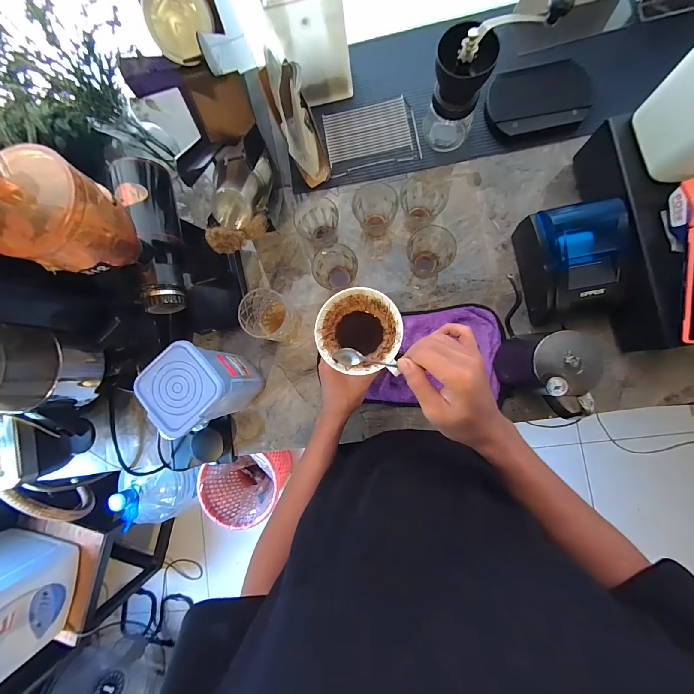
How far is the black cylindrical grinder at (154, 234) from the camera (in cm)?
44.2
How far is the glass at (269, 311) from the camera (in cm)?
55.6
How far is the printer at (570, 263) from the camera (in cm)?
50.2
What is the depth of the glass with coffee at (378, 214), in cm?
56.3
